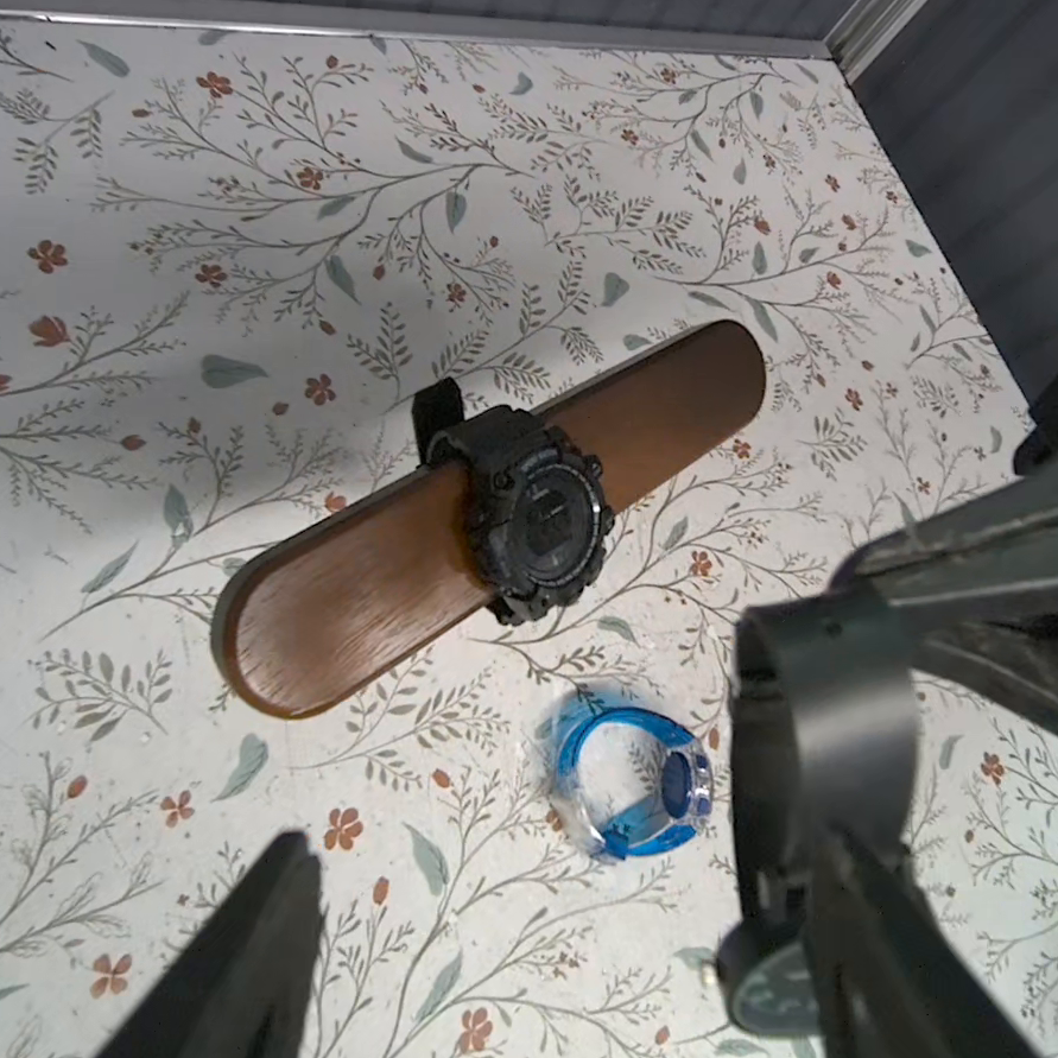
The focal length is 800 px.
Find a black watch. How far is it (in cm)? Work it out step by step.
Location: (538, 523)
Edge pixels: (489, 409), (574, 599)
Apparent span = sqrt((574 - 489)**2 + (599 - 409)**2) = 208 px
Physical span ~ 6.6 cm
Depth = focal length * physical span / apparent span = 800 * 6.6 / 208 = 25.4 cm
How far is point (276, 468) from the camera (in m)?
0.398
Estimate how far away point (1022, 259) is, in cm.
75.0
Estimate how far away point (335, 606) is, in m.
0.230
